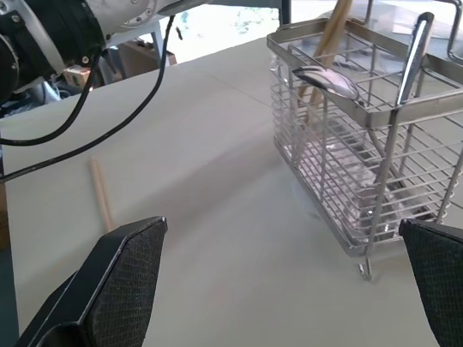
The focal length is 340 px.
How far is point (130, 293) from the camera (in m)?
0.074
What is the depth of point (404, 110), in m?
0.197
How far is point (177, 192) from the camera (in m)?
0.397
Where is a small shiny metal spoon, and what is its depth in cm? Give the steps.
Location: (325, 79)
Edge pixels: (295, 69), (355, 88)
Size in pixels = √((355 − 295)² + (88 − 69)²) = 63 px
Actual size ≈ 4.0 cm
Distance from the camera = focal length × actual size ÷ size in pixels = 340 × 4.0 ÷ 63 = 21.6 cm
